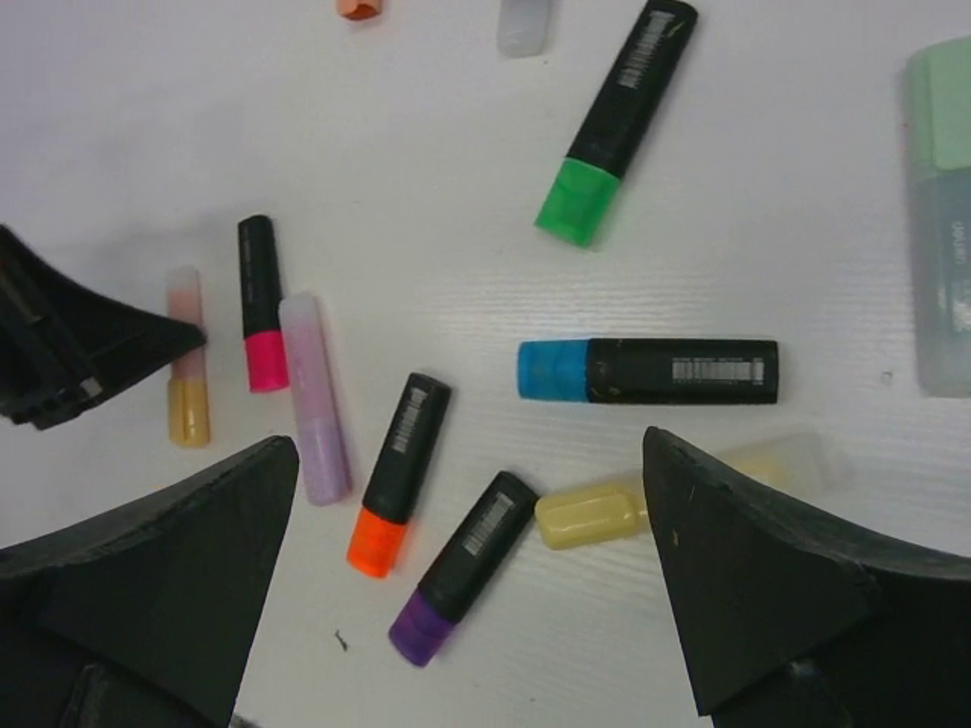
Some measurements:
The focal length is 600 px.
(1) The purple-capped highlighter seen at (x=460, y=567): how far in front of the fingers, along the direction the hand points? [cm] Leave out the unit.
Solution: 2.6
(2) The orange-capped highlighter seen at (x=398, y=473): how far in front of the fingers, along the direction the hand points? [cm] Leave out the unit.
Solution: 6.9
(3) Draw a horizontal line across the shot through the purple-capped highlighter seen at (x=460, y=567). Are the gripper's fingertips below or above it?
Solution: above
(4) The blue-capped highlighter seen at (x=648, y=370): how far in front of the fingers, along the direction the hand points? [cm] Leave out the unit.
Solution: 7.1
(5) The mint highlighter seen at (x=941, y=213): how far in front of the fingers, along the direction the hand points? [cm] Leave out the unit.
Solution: 8.2
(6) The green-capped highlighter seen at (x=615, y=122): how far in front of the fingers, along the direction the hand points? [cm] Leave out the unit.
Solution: 15.5
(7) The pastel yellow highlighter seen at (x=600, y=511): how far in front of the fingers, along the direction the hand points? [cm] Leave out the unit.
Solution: 3.1
